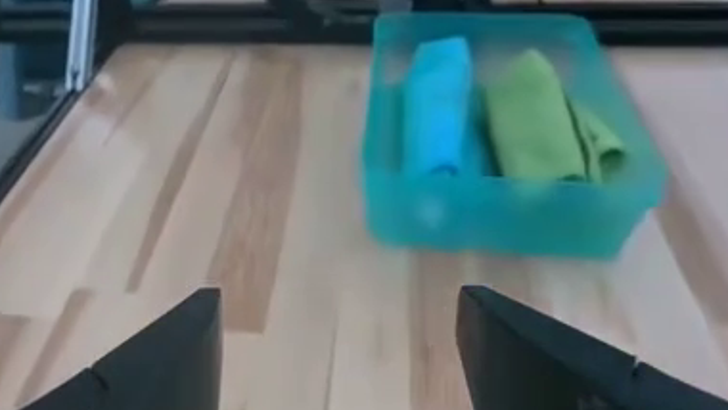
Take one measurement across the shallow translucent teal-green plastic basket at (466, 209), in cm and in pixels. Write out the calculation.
True size ≈ 20.7 cm
Edge pixels: (365, 133), (650, 138)
Size in pixels = √((650 − 365)² + (138 − 133)²) = 285 px
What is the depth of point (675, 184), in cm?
46.3
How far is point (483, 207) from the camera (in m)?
0.394
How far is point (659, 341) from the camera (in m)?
0.354
